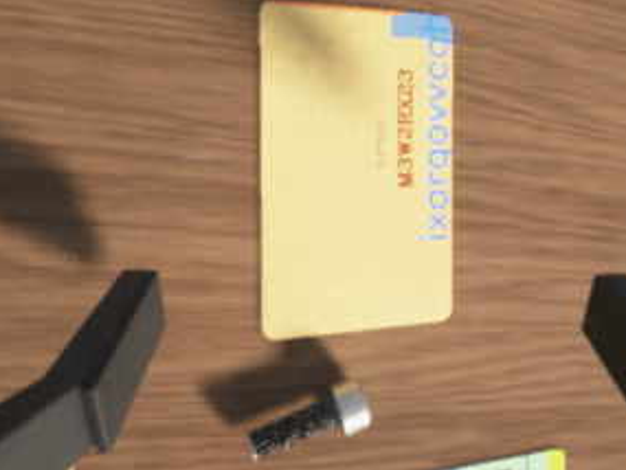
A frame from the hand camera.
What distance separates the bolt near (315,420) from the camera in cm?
The range from the camera to the bolt near (315,420) is 13.7 cm.
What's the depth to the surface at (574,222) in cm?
The surface at (574,222) is at a depth of 16.1 cm.
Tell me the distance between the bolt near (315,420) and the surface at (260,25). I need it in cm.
The Euclidean distance from the bolt near (315,420) to the surface at (260,25) measures 9.9 cm.
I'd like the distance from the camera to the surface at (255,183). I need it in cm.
In camera coordinates, the surface at (255,183) has a depth of 13.4 cm.
